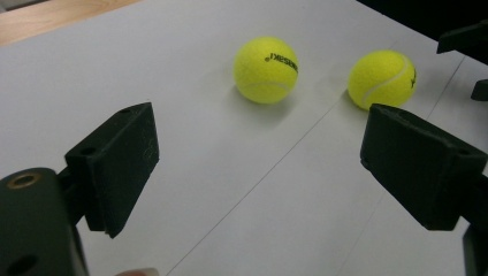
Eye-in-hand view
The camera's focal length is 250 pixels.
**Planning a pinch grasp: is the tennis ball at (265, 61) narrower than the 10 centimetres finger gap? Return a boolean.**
True

